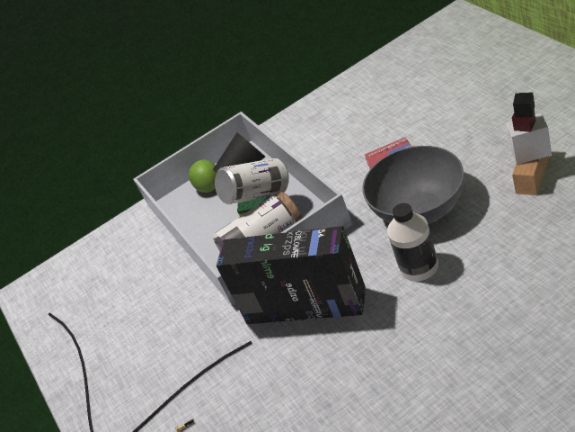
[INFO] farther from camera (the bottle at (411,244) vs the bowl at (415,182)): the bowl
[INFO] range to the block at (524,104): 141 centimeters
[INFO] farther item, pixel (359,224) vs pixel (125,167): pixel (125,167)
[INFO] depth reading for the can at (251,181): 153 centimeters
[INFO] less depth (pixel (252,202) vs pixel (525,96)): pixel (525,96)
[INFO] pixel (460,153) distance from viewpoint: 162 centimeters
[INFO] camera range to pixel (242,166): 154 centimeters
